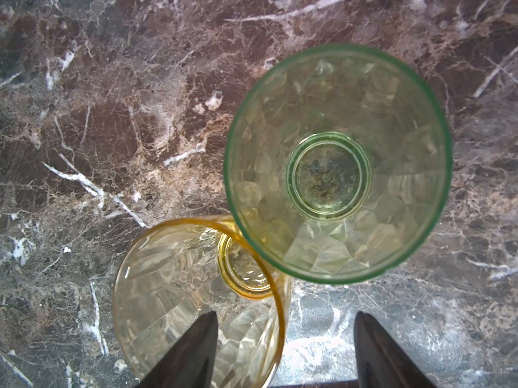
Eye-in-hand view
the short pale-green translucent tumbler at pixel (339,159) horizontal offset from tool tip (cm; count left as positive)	-4.5
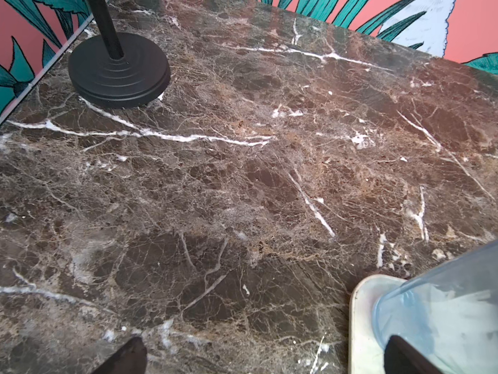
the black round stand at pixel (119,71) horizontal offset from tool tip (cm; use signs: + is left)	16.6
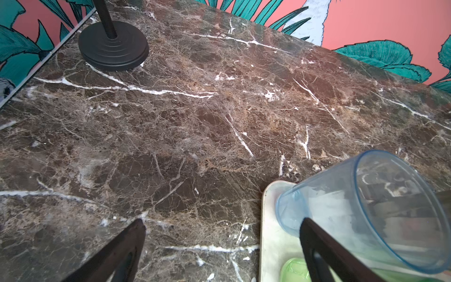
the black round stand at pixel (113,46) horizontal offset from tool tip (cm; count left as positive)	18.7
